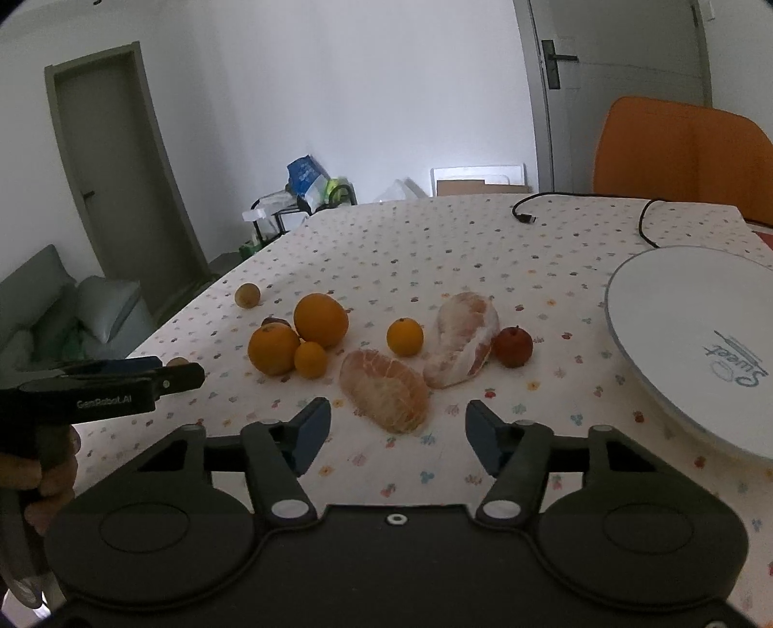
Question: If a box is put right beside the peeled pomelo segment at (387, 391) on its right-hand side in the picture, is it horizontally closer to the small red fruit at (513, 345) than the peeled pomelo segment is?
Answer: yes

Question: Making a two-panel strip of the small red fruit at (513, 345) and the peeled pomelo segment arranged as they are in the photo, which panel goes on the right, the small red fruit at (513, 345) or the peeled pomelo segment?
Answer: the small red fruit

